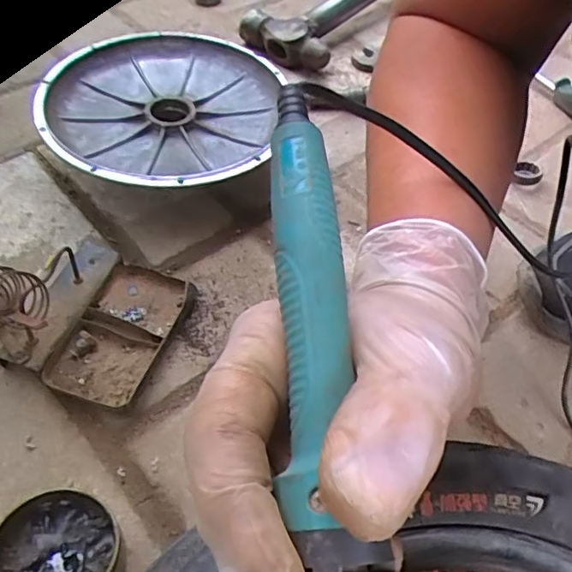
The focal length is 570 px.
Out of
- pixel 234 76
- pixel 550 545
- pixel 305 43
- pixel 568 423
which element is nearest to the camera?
pixel 550 545

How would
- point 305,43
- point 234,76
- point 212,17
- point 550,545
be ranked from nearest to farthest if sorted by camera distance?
point 550,545 → point 234,76 → point 305,43 → point 212,17

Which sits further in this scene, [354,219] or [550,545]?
[354,219]

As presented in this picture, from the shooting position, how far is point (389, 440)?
0.397ft

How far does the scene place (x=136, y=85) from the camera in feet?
1.740

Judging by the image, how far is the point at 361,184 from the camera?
52.5 cm

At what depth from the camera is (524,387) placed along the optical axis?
409mm

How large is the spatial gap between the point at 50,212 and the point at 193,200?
0.118 m

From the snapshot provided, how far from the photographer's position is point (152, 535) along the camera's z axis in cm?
32.9

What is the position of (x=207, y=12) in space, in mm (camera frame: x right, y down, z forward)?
(-93, -323, 673)

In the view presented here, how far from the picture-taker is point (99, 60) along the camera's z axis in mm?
532

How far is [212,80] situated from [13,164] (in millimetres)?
195

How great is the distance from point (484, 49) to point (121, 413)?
30.1cm

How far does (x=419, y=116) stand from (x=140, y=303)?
24.6 centimetres

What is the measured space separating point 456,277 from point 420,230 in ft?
0.086

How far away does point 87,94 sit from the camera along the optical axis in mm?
514

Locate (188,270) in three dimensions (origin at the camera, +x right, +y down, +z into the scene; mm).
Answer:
(-77, -13, 450)

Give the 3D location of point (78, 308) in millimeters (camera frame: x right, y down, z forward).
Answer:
(-146, 16, 401)

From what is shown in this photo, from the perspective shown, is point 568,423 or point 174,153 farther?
point 174,153

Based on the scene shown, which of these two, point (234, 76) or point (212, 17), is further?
point (212, 17)

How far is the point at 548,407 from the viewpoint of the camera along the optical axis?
40.1 cm

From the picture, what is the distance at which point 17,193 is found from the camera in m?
0.485

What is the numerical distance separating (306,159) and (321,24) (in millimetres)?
530
